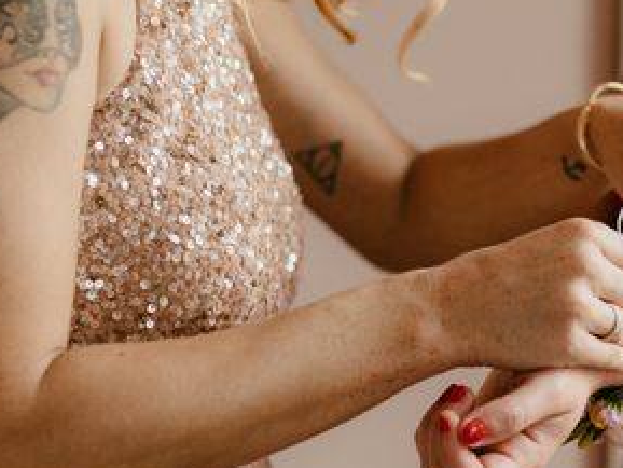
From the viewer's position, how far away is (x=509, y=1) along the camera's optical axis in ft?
7.09

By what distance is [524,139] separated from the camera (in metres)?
1.45

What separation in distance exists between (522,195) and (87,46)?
1.89 ft

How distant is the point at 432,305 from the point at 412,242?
1.52ft

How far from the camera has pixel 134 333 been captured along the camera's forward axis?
3.55 ft

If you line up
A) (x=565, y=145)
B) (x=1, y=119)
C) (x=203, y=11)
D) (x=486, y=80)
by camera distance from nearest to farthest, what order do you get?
(x=1, y=119), (x=203, y=11), (x=565, y=145), (x=486, y=80)

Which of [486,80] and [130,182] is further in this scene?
[486,80]

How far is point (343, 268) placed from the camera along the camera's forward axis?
219 centimetres

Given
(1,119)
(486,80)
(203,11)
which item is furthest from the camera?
(486,80)

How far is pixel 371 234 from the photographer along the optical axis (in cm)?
148

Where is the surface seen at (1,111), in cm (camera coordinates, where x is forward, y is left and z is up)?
(93, 17, 7)

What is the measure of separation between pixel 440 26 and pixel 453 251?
758 mm

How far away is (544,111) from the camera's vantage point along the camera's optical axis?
2.18 m

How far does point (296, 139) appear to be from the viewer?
1.45 meters

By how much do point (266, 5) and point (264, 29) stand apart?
2 cm

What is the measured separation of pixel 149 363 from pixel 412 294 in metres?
0.17

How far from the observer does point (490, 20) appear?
7.09ft

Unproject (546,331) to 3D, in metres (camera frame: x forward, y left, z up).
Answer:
(1.02, -0.15, -0.06)

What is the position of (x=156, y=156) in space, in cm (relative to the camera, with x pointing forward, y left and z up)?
(106, 10, 5)

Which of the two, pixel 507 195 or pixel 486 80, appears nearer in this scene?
pixel 507 195

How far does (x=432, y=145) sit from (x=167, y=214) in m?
1.14

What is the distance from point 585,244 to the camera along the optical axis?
103 cm

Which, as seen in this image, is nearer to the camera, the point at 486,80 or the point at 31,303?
the point at 31,303
